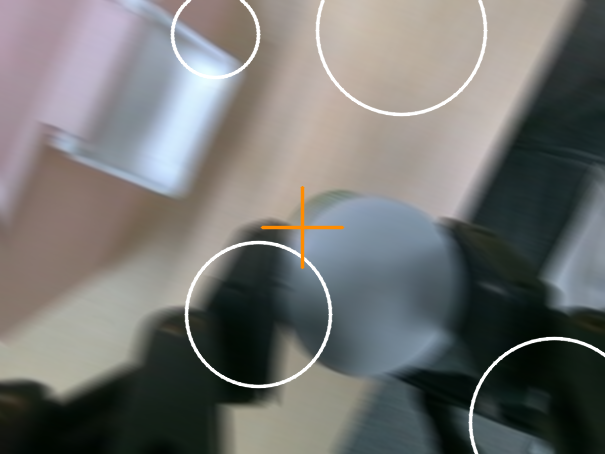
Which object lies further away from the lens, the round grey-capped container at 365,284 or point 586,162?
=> Point 586,162 is further.
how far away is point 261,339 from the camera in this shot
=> Close to 3.0 inches.
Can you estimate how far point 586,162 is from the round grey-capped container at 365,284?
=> 12.3 inches
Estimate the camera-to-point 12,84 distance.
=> About 8.3 inches.
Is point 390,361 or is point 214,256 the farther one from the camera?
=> Point 214,256, it's more distant.
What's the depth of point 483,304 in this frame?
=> It's about 3.1 inches away.
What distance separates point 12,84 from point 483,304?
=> Somewhere around 9.4 inches.
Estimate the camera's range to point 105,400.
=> Roughly 2.7 inches from the viewpoint.
